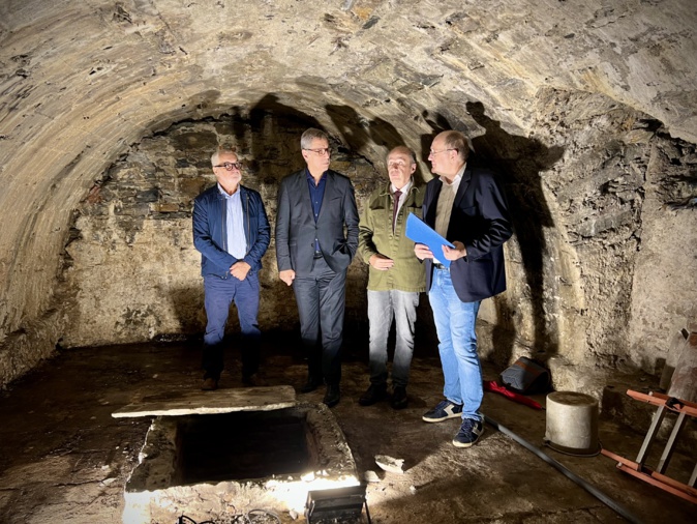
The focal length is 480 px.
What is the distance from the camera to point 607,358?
10.5 ft

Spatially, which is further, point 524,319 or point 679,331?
point 524,319

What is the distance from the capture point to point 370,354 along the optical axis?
11.0 feet

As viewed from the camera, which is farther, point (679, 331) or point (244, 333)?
point (244, 333)

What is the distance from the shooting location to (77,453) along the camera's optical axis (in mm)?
2752

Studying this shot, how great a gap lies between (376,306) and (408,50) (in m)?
1.63

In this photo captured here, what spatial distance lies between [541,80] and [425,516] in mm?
2323

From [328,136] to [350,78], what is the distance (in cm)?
166

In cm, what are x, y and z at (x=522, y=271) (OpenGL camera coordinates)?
(134, -8, -372)

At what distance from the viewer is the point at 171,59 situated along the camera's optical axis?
10.4 ft

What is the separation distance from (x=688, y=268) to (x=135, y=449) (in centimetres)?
331

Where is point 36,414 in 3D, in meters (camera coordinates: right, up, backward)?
(-2.11, -1.03, -3.27)

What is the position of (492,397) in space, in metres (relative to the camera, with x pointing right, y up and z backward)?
(1.04, -0.97, -3.49)

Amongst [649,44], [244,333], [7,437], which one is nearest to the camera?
[649,44]

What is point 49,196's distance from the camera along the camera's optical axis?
12.9ft

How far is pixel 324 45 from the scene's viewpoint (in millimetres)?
3221

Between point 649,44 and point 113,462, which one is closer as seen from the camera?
point 649,44

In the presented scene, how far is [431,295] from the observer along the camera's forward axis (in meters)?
2.97

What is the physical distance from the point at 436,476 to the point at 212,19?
2753mm

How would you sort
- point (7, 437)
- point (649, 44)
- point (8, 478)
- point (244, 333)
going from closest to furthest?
point (649, 44) → point (8, 478) → point (7, 437) → point (244, 333)

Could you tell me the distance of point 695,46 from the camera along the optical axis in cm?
195

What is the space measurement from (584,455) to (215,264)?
2559 millimetres

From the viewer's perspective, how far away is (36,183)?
3584 millimetres
